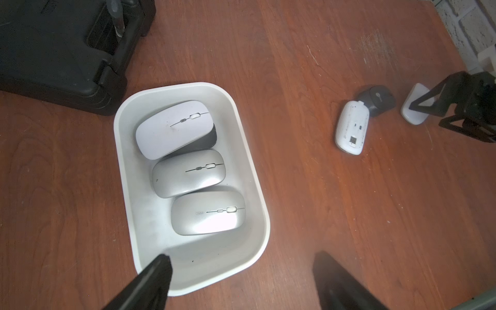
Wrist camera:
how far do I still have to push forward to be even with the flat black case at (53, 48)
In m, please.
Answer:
Still 0.208 m.
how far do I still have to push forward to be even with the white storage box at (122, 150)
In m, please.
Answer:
Still 0.134 m.
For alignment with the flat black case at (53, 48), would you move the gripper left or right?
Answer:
Going by the photo, left.
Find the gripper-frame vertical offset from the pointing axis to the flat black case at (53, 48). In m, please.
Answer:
The gripper should go 0.108 m up.
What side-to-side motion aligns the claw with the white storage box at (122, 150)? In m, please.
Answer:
Just about 0.151 m left.
